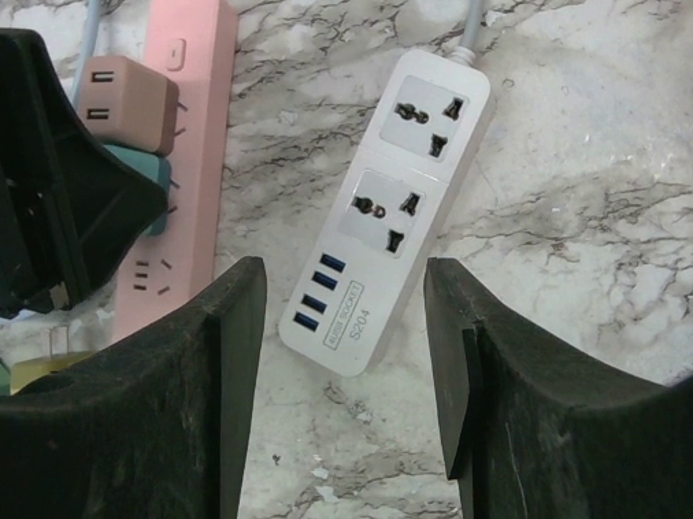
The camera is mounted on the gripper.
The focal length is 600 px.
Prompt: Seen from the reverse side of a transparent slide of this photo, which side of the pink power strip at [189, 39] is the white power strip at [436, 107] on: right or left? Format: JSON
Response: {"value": "left"}

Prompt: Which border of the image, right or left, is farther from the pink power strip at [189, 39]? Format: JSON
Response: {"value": "right"}

